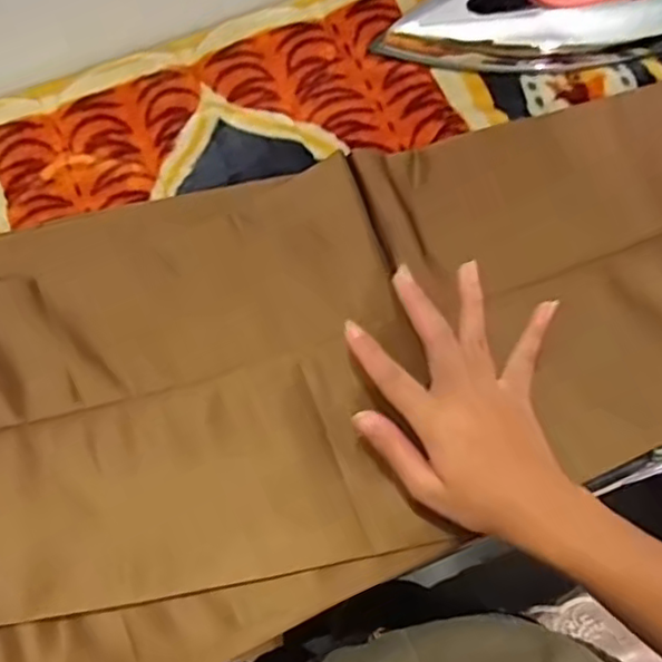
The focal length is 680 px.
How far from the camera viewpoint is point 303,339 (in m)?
0.427

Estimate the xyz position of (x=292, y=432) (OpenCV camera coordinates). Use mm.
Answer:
(-24, 62, 406)

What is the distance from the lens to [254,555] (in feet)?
1.249

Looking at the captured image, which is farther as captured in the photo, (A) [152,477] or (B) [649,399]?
(B) [649,399]

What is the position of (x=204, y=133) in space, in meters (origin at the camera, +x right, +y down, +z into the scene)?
(-0.090, -0.135, 0.490)

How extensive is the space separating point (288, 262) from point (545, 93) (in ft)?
0.733

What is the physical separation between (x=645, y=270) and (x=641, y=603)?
21.2cm

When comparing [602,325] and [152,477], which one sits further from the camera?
[602,325]

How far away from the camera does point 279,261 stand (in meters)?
0.448

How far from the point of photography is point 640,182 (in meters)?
0.505

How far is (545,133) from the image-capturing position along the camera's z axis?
509mm

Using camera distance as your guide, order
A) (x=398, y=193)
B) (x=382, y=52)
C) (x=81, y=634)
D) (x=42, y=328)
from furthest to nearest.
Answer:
1. (x=382, y=52)
2. (x=398, y=193)
3. (x=42, y=328)
4. (x=81, y=634)

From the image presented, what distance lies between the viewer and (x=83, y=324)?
419mm

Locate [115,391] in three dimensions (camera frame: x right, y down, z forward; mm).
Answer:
(-132, 37, 405)

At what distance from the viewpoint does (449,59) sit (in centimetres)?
52.1

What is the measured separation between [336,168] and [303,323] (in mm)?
105

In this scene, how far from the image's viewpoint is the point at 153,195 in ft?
1.553

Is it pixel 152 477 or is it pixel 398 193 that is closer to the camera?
pixel 152 477

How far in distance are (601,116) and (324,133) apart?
0.630 feet

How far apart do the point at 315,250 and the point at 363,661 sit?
266mm

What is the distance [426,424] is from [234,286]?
160mm

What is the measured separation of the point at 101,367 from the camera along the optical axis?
410 millimetres

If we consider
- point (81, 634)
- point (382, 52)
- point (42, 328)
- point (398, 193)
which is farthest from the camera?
point (382, 52)
